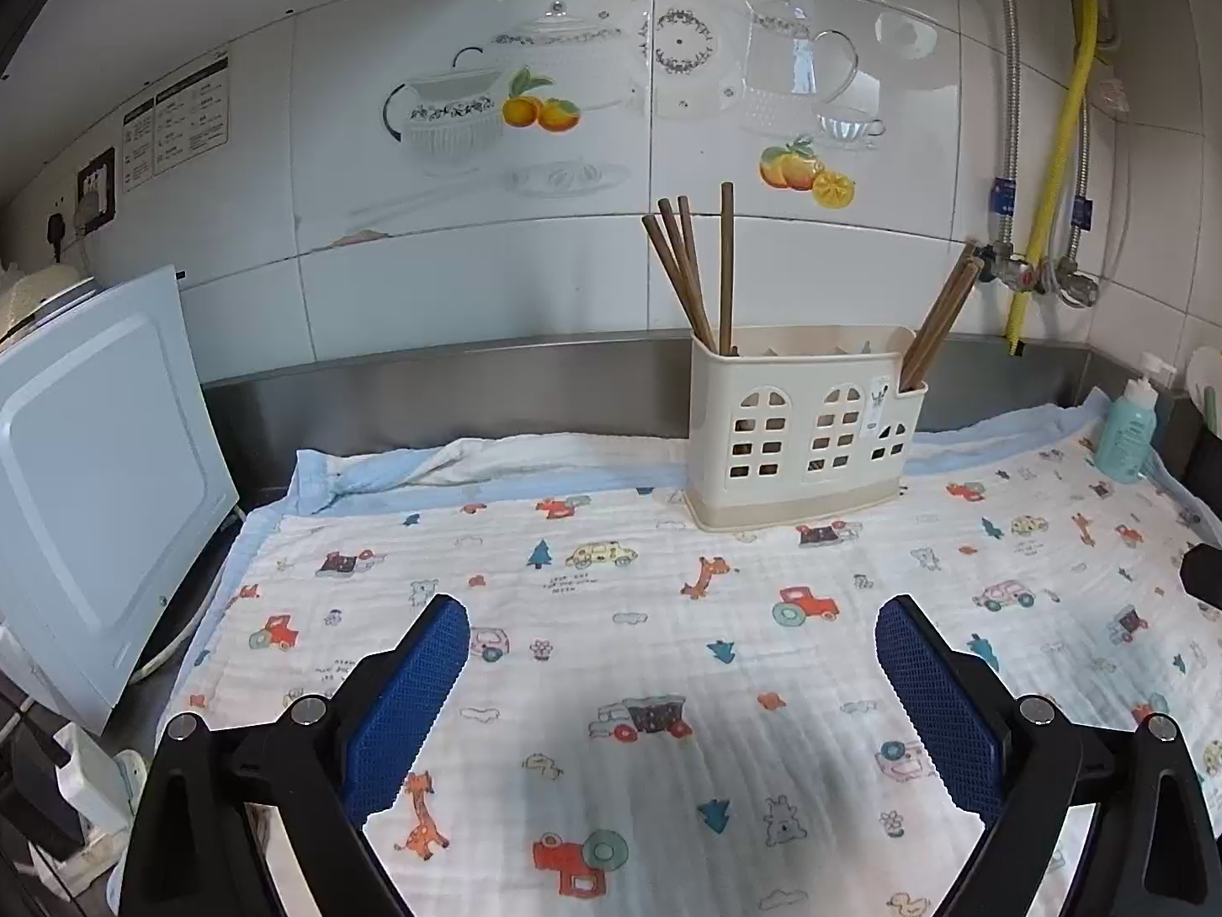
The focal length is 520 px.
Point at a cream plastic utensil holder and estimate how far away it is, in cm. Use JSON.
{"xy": [805, 429], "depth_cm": 36.4}
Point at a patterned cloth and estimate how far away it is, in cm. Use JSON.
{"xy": [666, 669], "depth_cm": 28.2}
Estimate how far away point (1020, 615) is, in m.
0.30
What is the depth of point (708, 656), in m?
0.29
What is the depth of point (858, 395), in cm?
36.0
